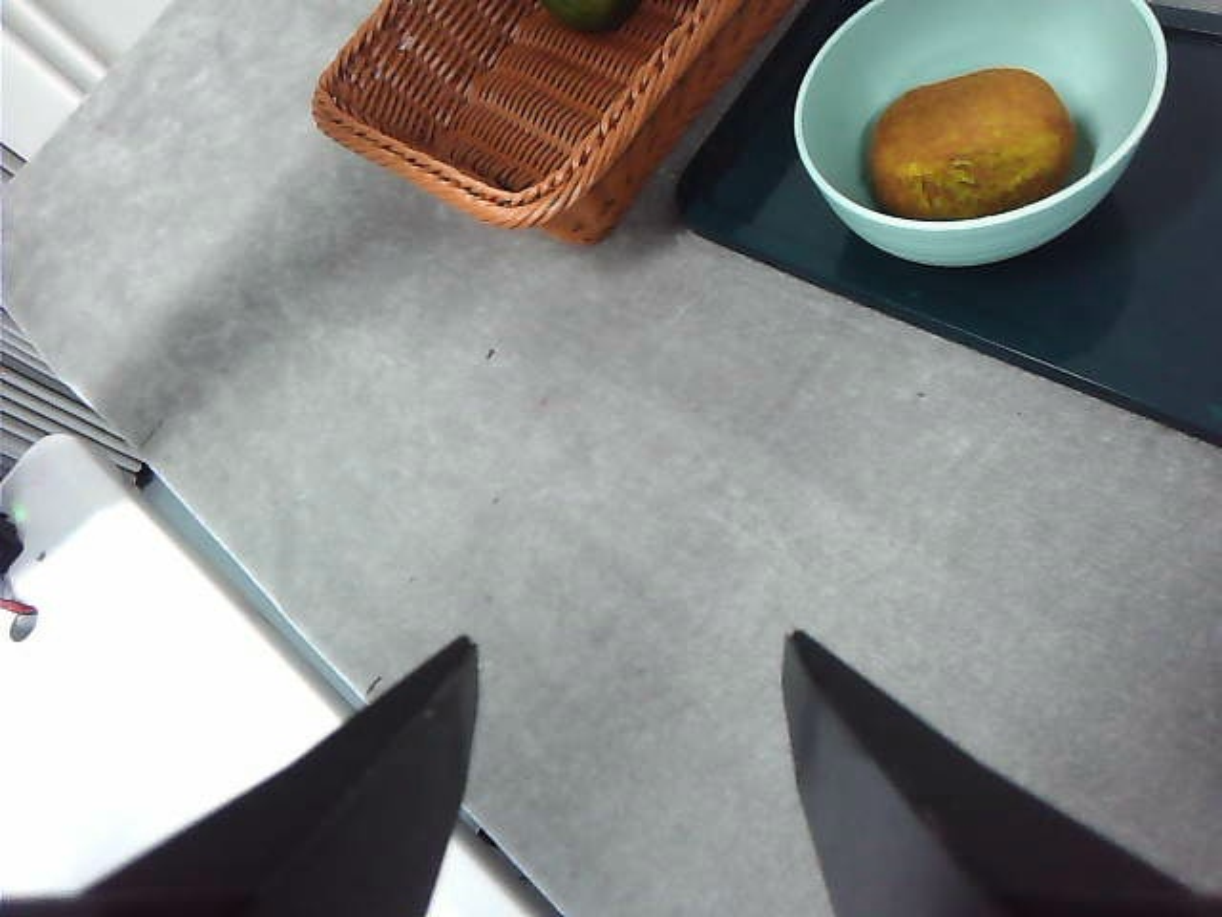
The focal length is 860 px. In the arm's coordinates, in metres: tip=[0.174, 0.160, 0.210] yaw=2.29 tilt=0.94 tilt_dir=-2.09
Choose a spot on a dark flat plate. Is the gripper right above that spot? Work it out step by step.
Dark flat plate: at (1127, 308)
Going straight down, the gripper lands at: (862, 812)
Gap right in the image ≈ 0.113 m
Gap up in the image ≈ 0.161 m
Image right, in the arm's axes = (cos(yaw), sin(yaw)) = (cos(2.29), sin(2.29)) = (-0.659, 0.752)
Image up, in the arm's axes = (-sin(yaw), cos(yaw)) = (-0.752, -0.659)
Move = gap right × image right + gap up × image up = 0.113 × (-0.659, 0.752) + 0.161 × (-0.752, -0.659) = (-0.196, -0.021) m
Goal = tip + move = (0.174, 0.160) + (-0.196, -0.021) = (-0.022, 0.139) m
Length of the move = √((-0.196)² + (-0.021)²) = 0.197 m
Lined up (within 0.02 m)? 0.197 ≥ 0.02, so no
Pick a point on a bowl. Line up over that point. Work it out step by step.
Bowl: at (841, 86)
Going straight down, the gripper lands at: (862, 812)
Gap right in the image ≈ 0.033 m (as if seen from straight overhead; perspective puts the point's pixel left of the landing spot)
Gap up in the image ≈ 0.254 m
Image right, in the arm's axes = (cos(yaw), sin(yaw)) = (cos(2.29), sin(2.29)) = (-0.659, 0.752)
Image up, in the arm's axes = (-sin(yaw), cos(yaw)) = (-0.752, -0.659)
Move = gap right × image right + gap up × image up = 0.033 × (-0.659, 0.752) + 0.254 × (-0.752, -0.659) = (-0.213, -0.143) m
Goal = tip + move = (0.174, 0.160) + (-0.213, -0.143) = (-0.039, 0.017) m
Length of the move = √((-0.213)² + (-0.143)²) = 0.257 m
Lined up before moving (within 0.02 m)? 0.257 ≥ 0.02, so no
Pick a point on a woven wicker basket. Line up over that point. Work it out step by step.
Woven wicker basket: at (518, 115)
Going straight down, the gripper lands at: (862, 812)
Gap right in the image ≈ -0.130 m
Gap up in the image ≈ 0.343 m
Image right, in the arm's axes = (cos(yaw), sin(yaw)) = (cos(2.29), sin(2.29)) = (-0.659, 0.752)
Image up, in the arm's axes = (-sin(yaw), cos(yaw)) = (-0.752, -0.659)
Move = gap right × image right + gap up × image up = -0.130 × (-0.659, 0.752) + 0.343 × (-0.752, -0.659) = (-0.172, -0.324) m
Goal = tip + move = (0.174, 0.160) + (-0.172, -0.324) = (0.002, -0.164) m
Length of the move = √((-0.172)² + (-0.324)²) = 0.367 m
Lined up before moving (within 0.02 m)? 0.367 ≥ 0.02, so no
